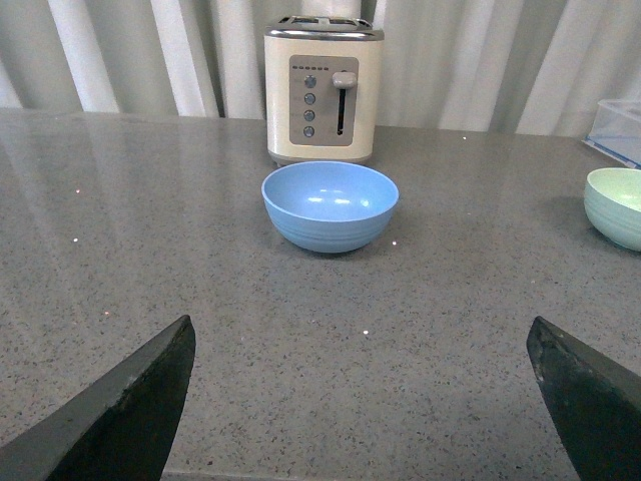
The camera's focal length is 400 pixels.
how far is the blue bowl at x=328, y=205 away from the gripper tips
Answer in a sentence.
The distance separating the blue bowl at x=328, y=205 from the fingertips is 36.1 cm.
Checking alignment with the green bowl at x=602, y=202: does the arm go left or right? Answer in a sentence.
To center on the green bowl at x=602, y=202, the arm must translate right.
What distance along the pointing axis separates the jaws from the green bowl at x=602, y=202? Answer in a sentence.
The axial distance from the jaws to the green bowl at x=602, y=202 is 30.5 cm.
